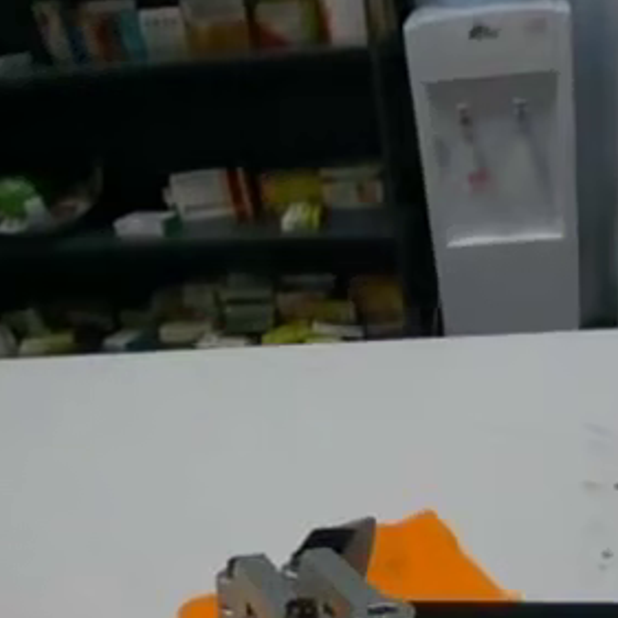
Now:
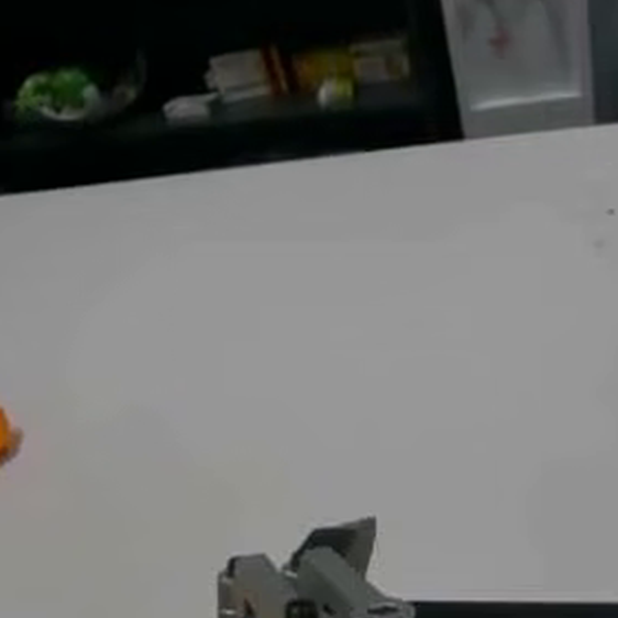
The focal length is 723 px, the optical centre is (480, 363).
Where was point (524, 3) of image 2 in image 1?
[507, 140]
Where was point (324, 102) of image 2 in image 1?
[287, 228]
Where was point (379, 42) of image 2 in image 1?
[351, 169]
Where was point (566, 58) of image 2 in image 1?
[550, 196]
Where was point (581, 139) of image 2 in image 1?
[574, 352]
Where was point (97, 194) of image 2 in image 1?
out of view
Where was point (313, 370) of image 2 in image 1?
out of view
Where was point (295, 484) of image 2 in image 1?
out of view
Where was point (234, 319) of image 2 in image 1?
out of view
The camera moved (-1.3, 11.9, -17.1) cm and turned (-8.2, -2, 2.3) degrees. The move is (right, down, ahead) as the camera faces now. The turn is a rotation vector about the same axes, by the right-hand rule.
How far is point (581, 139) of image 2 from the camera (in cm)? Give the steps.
In image 1: (574, 352)
Lens distortion: small
Without the rotation = (574, 352) rotated by (8.2, 2, -2.3) degrees = (599, 243)
Parallax in y = 243 - 139 = 104 px
Pixels from centre = 243 - 363 = -120 px
Depth = (focal length * move down - pixels from centre * move ahead) / parallax = (723 * 11.9 - (-120) * (-17.1)) / 104 = (8603.7 - 2052) / 104 = 6551.7 / 104 = 63.0 cm
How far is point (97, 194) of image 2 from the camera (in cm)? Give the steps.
In image 1: out of view, so can't triangulate
Estimated depth ~ 70.1 cm
